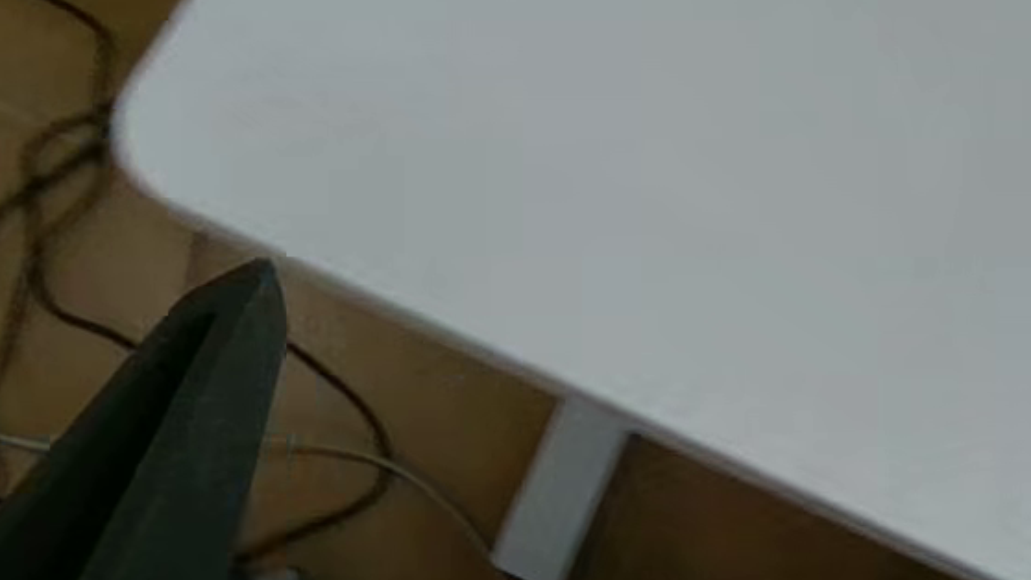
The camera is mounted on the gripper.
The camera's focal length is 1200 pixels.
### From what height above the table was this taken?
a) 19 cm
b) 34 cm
b

